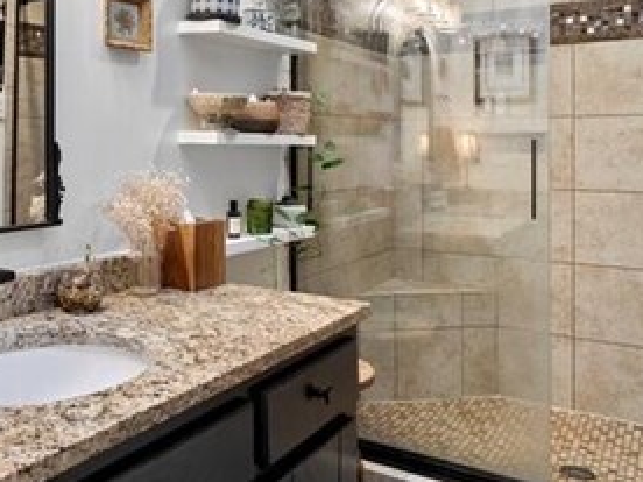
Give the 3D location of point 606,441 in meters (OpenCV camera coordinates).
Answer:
(1.10, 0.78, 3.30)

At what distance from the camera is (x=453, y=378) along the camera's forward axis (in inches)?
113

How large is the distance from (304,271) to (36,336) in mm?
1513

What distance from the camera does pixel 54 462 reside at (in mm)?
902

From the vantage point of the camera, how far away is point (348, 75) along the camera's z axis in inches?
110

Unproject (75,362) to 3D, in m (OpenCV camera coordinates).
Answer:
(-0.50, 0.25, 1.41)

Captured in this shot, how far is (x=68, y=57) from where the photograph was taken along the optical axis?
1.64 m

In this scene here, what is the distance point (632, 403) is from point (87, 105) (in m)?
2.78

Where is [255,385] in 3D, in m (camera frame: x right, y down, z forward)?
(-0.14, 0.28, 1.41)

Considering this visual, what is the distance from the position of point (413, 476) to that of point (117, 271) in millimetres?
1350

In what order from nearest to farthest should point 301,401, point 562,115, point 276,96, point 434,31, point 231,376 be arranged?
1. point 231,376
2. point 301,401
3. point 276,96
4. point 434,31
5. point 562,115

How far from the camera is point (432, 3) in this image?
269 cm

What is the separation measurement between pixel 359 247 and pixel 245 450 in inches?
62.9

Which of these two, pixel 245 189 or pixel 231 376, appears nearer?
pixel 231 376

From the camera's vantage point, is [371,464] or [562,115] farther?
[562,115]

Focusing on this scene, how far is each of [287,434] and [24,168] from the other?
83 centimetres

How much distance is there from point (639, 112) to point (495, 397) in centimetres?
146

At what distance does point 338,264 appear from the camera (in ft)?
9.39

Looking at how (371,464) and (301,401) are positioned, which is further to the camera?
(371,464)

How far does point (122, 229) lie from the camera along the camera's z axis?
1811 millimetres

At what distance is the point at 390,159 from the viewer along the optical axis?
9.24 ft

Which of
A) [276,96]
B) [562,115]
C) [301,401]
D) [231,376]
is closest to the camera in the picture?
[231,376]

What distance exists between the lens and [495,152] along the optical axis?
268 cm
